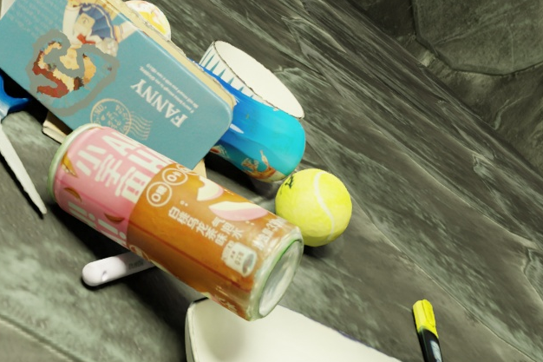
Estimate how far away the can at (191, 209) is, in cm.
45.7
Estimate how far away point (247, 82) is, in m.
0.76
